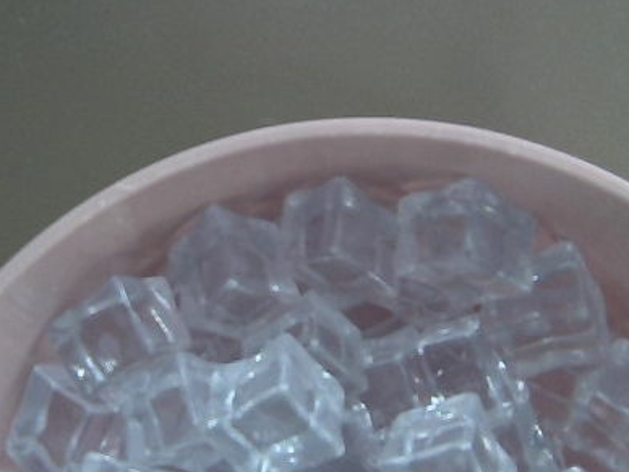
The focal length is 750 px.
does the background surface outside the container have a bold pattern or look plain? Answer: It looks plain, a dull grey-green with no bold pattern.
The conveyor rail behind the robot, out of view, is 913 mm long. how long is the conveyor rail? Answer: 913 mm
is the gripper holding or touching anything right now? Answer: No gripper is visible in the frame, and nothing is seen being held.
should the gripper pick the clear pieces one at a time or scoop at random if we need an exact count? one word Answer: Individually
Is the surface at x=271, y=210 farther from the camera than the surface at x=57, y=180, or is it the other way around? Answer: The surface at x=57, y=180.
